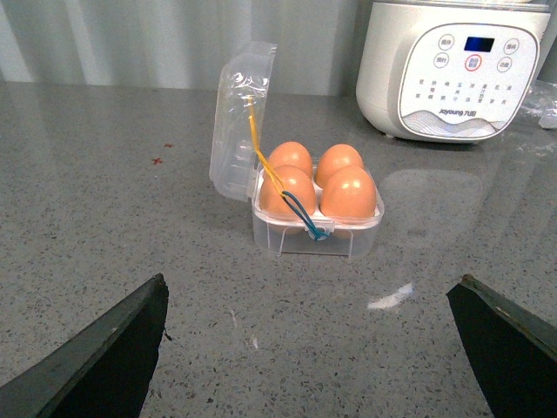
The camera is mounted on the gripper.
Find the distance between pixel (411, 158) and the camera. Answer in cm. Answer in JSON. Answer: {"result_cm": 44.2}
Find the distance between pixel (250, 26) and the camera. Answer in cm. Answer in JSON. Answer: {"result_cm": 62.6}
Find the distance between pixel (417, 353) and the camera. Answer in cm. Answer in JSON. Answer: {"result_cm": 20.0}
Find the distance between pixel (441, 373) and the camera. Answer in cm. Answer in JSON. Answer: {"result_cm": 19.0}
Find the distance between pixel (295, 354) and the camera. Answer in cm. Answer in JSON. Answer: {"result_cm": 19.5}
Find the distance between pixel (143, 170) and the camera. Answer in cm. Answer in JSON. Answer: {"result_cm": 37.8}
